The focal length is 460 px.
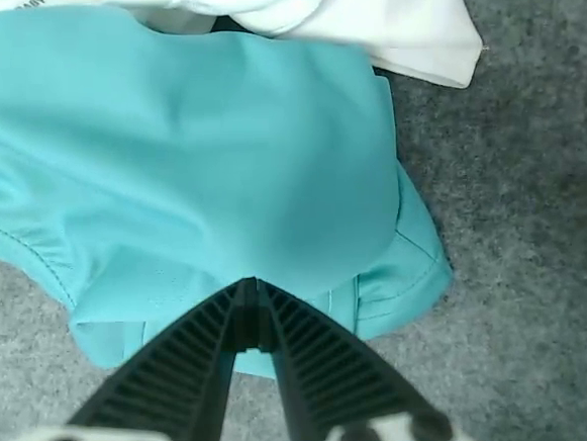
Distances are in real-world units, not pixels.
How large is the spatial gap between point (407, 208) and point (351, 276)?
0.118 ft

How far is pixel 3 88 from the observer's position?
132 millimetres

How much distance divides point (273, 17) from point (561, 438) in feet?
0.695

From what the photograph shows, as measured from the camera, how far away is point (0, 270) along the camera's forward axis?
0.718ft

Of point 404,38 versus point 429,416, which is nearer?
point 429,416

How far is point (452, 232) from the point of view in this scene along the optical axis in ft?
0.644

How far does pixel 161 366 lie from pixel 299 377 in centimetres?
2.8

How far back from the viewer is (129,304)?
0.542 ft

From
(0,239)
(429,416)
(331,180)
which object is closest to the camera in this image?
(429,416)

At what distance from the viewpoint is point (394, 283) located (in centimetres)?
18.7

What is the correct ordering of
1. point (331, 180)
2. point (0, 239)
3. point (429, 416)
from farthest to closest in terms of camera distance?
point (0, 239) > point (331, 180) > point (429, 416)

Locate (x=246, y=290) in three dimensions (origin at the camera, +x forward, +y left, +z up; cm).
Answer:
(12.2, 1.3, -1.9)

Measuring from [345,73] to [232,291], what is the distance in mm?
91

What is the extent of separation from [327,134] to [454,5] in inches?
2.91

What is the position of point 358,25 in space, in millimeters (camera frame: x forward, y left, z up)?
(171, -24, 73)

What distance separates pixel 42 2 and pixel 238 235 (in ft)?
0.353

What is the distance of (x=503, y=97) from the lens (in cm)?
18.7

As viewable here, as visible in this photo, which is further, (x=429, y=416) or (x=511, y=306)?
(x=511, y=306)

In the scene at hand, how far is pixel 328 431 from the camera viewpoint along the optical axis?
0.255ft

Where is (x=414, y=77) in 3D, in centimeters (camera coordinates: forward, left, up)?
(19.0, -5.0, 5.9)

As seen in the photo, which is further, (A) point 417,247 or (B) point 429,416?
(A) point 417,247

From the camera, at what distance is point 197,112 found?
147mm

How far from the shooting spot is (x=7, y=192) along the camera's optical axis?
150 mm
